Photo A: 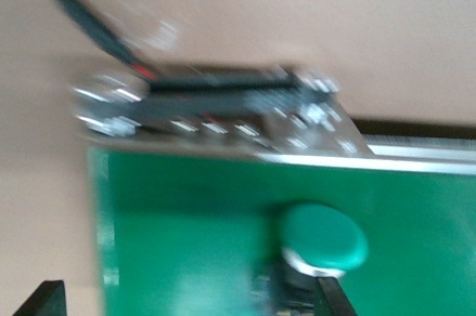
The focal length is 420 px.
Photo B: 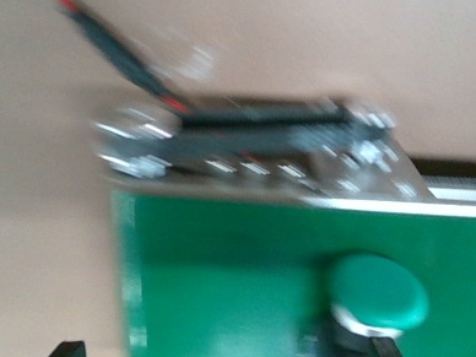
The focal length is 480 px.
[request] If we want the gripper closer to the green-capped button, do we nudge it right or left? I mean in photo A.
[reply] right
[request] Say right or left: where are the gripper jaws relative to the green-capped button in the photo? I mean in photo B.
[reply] left
